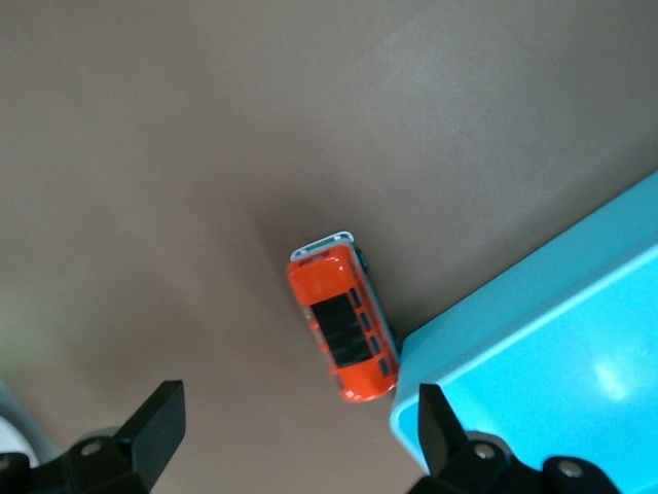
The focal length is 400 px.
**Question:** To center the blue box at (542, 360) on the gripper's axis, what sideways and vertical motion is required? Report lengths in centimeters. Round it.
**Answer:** Right by 18 centimeters; down by 4 centimeters.

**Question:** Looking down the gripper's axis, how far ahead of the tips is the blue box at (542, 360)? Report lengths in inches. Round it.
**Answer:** Approx. 5 inches.

